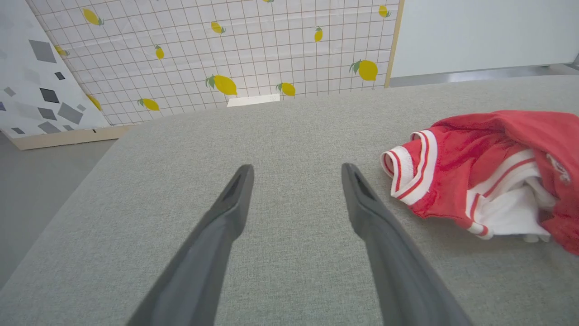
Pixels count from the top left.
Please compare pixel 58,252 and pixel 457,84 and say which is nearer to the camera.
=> pixel 58,252
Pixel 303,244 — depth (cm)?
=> 20.5
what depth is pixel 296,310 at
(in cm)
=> 17.1
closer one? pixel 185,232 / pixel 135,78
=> pixel 185,232
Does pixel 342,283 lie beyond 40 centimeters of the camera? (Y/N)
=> N.
